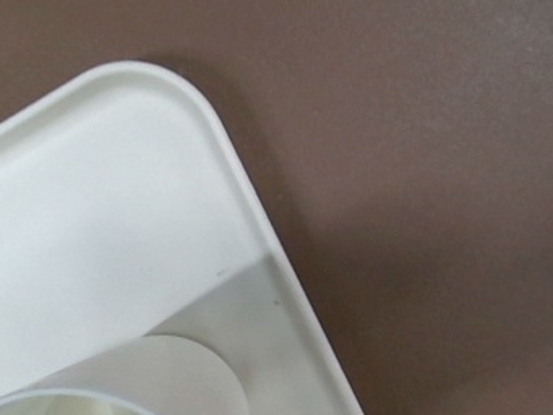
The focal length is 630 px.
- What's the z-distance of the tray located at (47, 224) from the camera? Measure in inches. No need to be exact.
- 9 inches
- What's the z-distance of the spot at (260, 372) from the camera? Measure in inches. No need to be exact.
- 8 inches
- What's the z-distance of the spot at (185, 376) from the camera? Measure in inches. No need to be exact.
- 7 inches
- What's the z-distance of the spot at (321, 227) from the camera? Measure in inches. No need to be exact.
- 8 inches
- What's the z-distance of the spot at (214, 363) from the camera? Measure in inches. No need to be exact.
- 8 inches
